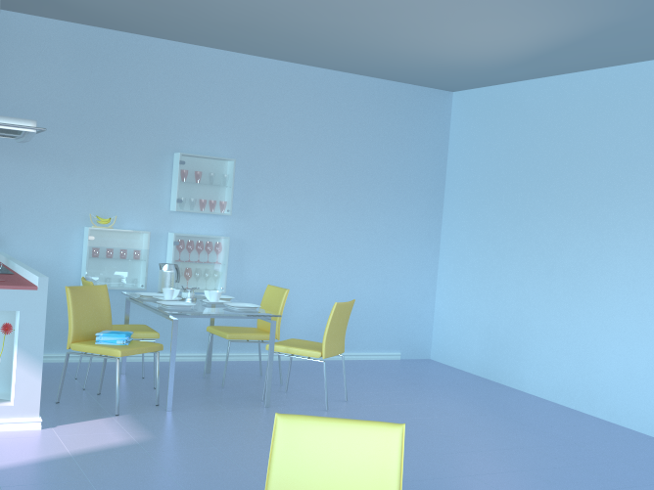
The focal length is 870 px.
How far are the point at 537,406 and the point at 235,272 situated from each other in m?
2.65

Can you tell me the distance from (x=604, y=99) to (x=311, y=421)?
184 inches

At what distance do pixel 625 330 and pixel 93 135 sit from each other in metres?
4.09

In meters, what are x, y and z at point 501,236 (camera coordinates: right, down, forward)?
(1.45, -0.07, 7.13)

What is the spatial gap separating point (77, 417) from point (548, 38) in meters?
3.68

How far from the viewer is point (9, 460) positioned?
13.4 ft

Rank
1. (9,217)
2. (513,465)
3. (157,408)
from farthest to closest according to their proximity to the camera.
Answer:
1. (9,217)
2. (157,408)
3. (513,465)

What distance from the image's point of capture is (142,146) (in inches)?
267

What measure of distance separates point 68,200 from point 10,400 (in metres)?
2.20

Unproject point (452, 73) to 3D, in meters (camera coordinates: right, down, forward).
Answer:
(1.03, -1.40, 7.09)

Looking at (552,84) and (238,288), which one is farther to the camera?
(238,288)

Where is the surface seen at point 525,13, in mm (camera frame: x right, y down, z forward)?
(1141, -1336, 4951)

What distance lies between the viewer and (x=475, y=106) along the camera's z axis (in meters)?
7.64

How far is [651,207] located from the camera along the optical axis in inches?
220

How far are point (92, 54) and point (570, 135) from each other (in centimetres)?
361

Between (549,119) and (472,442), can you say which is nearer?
(472,442)

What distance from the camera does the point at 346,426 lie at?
2272 millimetres

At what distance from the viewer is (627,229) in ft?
18.9

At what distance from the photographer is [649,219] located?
5584 millimetres

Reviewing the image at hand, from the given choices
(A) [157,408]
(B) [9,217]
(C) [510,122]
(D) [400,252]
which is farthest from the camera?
(D) [400,252]

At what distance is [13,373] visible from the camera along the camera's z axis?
15.3ft

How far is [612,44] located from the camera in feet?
18.0

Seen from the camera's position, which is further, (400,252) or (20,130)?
(400,252)
